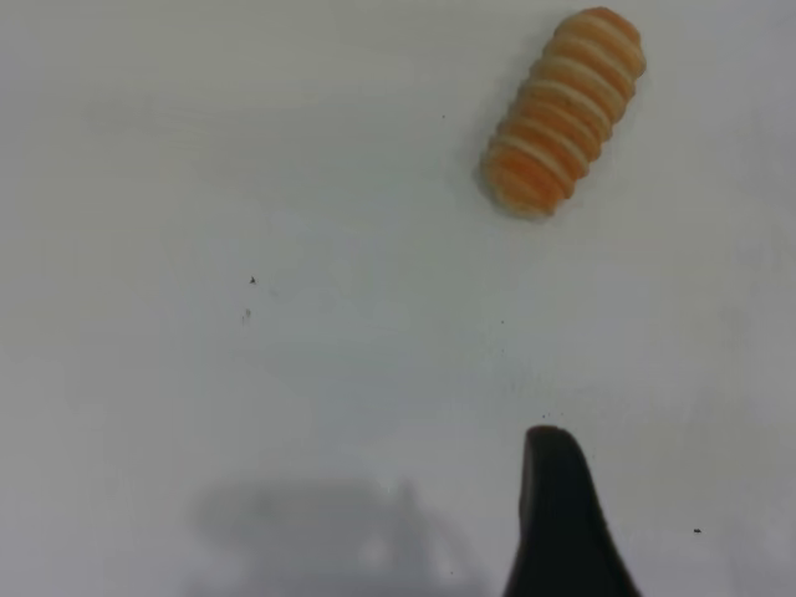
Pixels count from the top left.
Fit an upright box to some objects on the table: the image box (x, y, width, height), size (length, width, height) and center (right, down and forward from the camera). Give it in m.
orange striped bread roll: [481, 7, 165, 209]; [0.145, 0.062, 0.041]; [0.106, -0.117, 0.491] m

